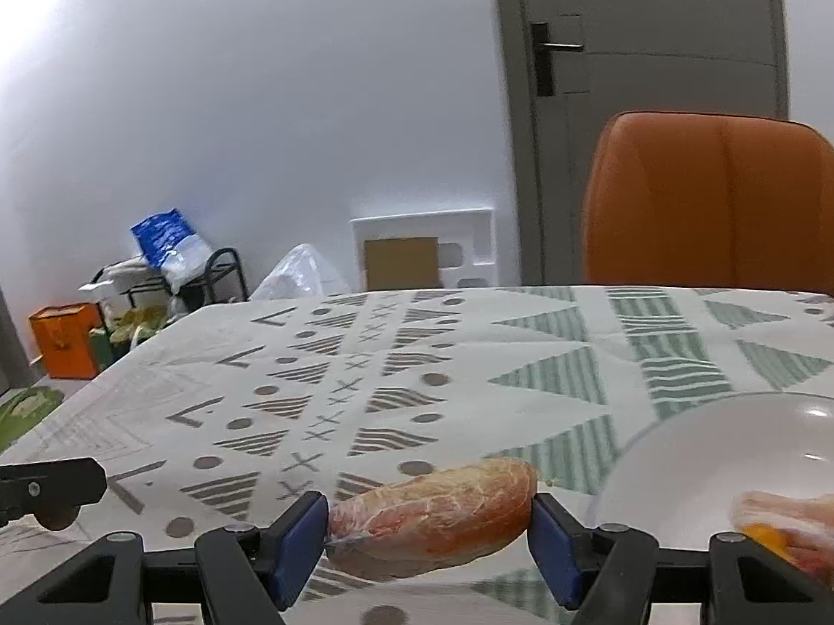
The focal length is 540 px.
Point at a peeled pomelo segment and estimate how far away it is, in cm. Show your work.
Position in the image: (432, 516)
Edges: (328, 546), (532, 498)
Apparent span = √((532 − 328)² + (546 − 498)²) = 210 px
Real span ≈ 5.2 cm
Depth = focal length × real span ÷ apparent span = 540 × 5.2 ÷ 210 = 13.4 cm
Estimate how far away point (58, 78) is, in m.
1.63
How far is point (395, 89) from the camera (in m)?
1.50
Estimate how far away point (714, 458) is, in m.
0.23
